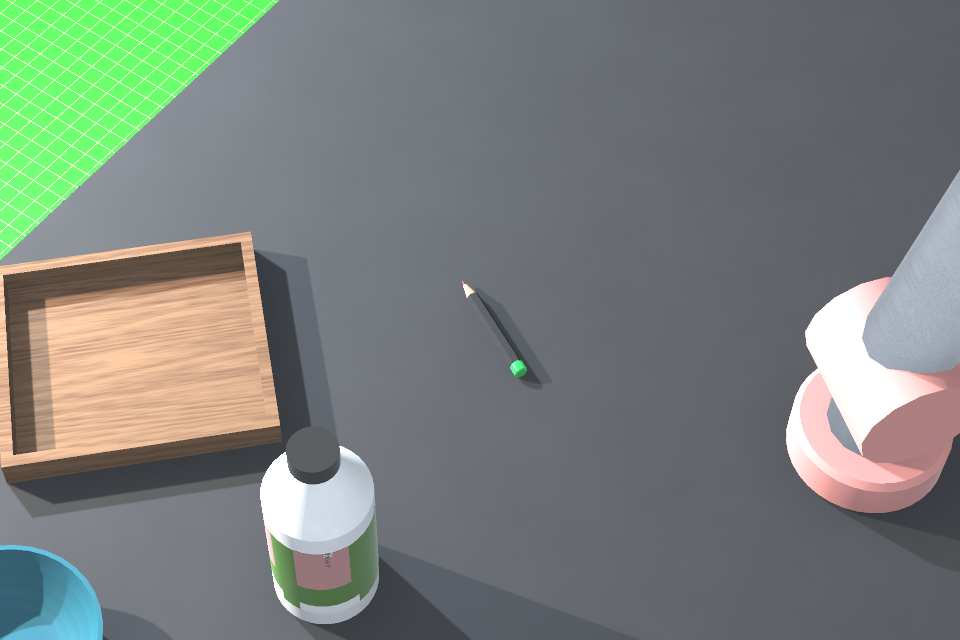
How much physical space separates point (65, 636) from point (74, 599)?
23mm

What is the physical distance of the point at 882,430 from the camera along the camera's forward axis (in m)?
1.111

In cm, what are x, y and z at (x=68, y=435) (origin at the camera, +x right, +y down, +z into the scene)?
(-26.8, 7.5, 121.2)

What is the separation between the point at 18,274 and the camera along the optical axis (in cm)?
126.6

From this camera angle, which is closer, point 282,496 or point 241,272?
point 282,496

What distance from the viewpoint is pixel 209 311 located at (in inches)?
50.02

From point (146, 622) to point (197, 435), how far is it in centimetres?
12.6

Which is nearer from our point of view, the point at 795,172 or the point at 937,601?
the point at 937,601

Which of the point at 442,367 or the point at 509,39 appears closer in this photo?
the point at 442,367

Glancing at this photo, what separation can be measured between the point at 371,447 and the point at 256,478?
3.03 inches

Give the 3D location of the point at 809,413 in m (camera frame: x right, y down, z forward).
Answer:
(0.211, 0.060, 1.194)

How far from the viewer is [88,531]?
1.176m

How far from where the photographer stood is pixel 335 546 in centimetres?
106.4

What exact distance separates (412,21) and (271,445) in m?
0.390

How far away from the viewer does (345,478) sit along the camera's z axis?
1052 mm

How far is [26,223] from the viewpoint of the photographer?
7.913 ft

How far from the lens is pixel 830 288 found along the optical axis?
4.247 feet
